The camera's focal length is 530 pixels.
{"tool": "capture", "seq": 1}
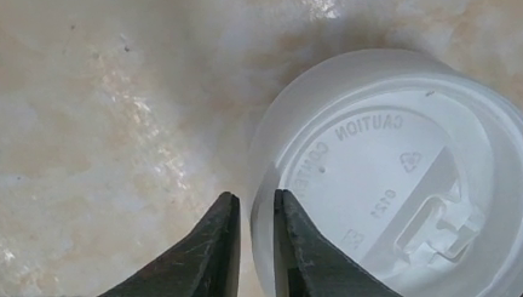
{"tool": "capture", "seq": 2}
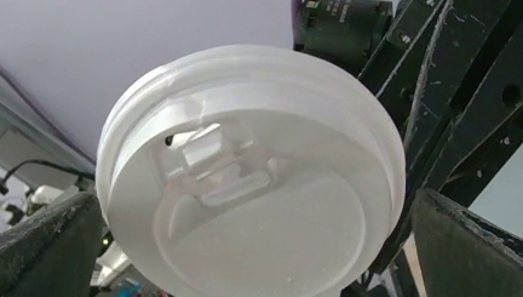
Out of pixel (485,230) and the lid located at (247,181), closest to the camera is pixel (485,230).
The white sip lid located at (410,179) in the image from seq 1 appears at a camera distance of 6.4 in.
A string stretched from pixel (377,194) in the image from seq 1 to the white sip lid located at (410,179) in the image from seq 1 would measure 0.4 in.
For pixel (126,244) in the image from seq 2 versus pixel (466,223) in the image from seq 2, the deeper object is pixel (126,244) in the image from seq 2.
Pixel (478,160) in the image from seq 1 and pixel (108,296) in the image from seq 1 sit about 4.8 in from each other.
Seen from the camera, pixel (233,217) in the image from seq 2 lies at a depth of 5.7 in.
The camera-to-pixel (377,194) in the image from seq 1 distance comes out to 6.4 in.
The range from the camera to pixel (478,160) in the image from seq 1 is 6.3 in.
